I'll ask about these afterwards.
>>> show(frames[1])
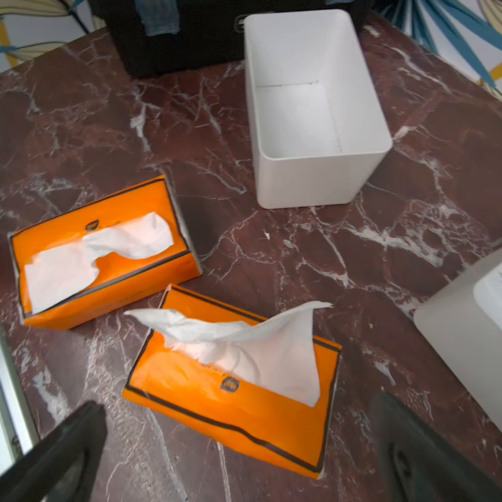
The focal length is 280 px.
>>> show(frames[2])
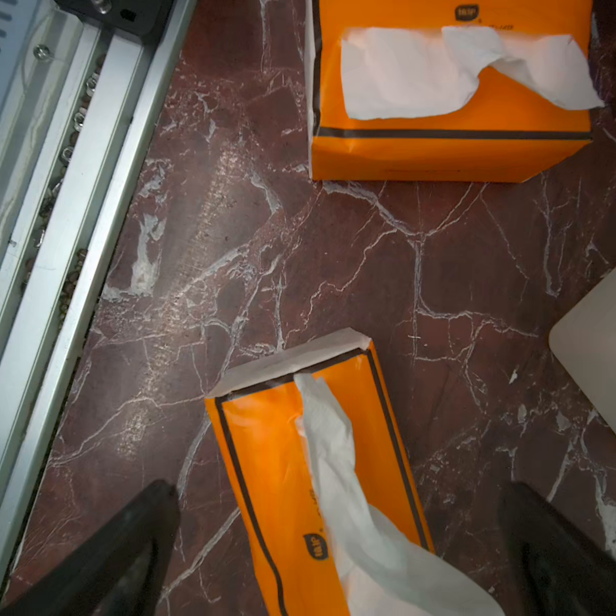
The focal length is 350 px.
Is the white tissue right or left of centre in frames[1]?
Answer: Left
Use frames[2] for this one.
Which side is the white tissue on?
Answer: Right
